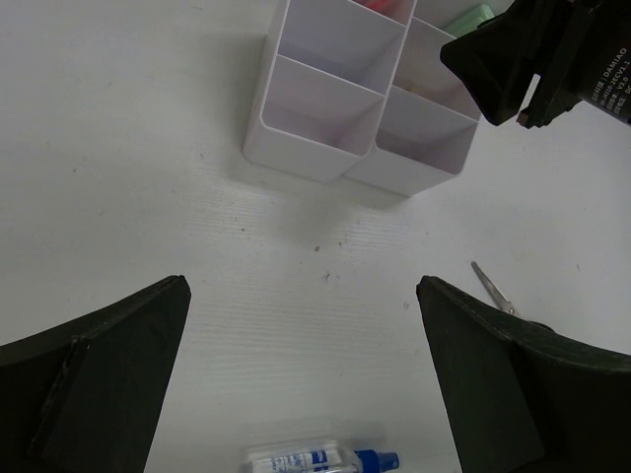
d_depth(the spot at pixel (450, 438), the spot at pixel (122, 57)) ... 2 inches
depth of the spot at pixel (230, 442) ... 12 inches
sensor-to-spot at pixel (187, 128) distance ... 13 inches
the spot at pixel (440, 453) z-depth ... 15 inches
the spot at pixel (605, 46) depth from viewpoint ... 7 inches
the spot at pixel (255, 314) distance to camera ... 13 inches
